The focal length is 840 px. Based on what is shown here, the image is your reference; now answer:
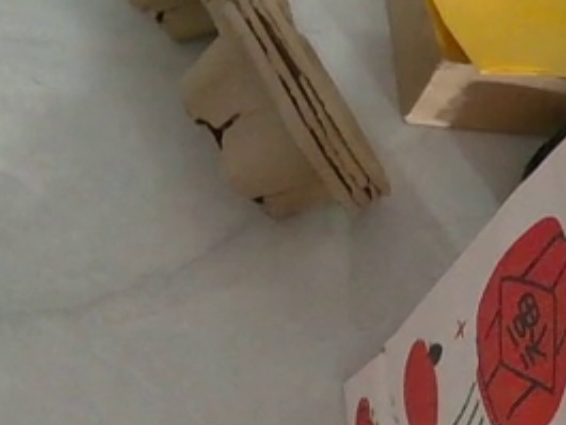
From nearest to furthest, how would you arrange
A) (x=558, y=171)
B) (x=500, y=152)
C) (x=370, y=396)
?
(x=558, y=171)
(x=370, y=396)
(x=500, y=152)

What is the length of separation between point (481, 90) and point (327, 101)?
0.127 meters

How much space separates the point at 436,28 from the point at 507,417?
256 mm

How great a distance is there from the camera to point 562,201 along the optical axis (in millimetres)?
193

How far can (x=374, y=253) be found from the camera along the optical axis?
420mm

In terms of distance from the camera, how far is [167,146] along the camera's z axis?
1.382 feet

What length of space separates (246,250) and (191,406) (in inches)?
3.12

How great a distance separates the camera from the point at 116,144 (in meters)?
0.416

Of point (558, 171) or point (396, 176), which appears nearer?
point (558, 171)

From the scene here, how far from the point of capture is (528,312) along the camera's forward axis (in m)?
0.210

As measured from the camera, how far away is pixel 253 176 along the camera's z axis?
0.358 metres

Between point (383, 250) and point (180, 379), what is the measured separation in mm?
120

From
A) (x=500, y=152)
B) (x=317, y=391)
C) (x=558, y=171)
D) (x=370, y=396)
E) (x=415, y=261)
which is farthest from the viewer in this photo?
(x=500, y=152)

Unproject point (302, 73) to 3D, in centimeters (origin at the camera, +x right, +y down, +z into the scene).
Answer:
(0.8, -5.6, 33.8)

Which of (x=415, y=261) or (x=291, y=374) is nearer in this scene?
(x=291, y=374)

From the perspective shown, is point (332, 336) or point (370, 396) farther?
point (332, 336)

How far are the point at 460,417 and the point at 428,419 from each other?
3.1 centimetres

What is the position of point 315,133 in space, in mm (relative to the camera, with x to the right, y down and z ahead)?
(13, -32, 341)

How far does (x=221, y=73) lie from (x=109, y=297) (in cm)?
11.3

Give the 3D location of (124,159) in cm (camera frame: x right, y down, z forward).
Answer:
(-7.7, -2.6, 41.3)

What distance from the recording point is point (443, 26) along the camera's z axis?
1.411 ft

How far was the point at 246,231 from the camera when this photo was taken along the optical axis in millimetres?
411

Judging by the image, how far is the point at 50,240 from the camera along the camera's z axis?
38.7cm
